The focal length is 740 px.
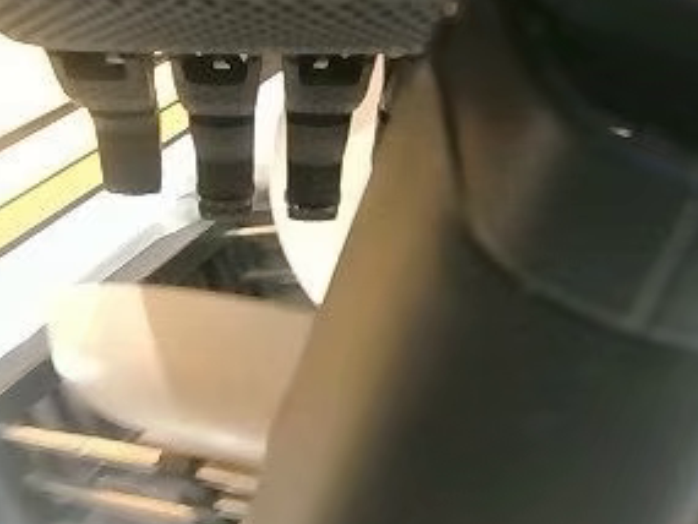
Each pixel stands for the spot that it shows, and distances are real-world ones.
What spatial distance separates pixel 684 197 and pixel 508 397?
0.02 m

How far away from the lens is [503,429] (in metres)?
0.06

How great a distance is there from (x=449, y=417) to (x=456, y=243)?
1.4 centimetres

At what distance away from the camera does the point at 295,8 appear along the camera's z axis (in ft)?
0.21

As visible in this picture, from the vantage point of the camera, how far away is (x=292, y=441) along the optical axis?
71 millimetres

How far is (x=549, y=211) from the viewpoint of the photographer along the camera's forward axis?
2.01 inches

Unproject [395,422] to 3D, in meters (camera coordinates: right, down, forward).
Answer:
(0.004, 0.013, 0.060)

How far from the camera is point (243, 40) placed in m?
0.07

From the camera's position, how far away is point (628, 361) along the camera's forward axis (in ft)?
0.18

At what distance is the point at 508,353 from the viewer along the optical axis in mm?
56

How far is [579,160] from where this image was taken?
0.161 feet

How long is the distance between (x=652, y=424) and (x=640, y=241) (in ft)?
0.05

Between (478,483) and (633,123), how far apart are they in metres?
0.03

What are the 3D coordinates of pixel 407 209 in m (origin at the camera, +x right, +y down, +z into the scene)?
(0.004, -0.004, 0.057)

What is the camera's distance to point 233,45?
7.7 cm

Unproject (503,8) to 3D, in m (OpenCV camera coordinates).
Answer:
(0.011, -0.017, 0.052)

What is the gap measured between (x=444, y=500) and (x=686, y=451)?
1.9 cm
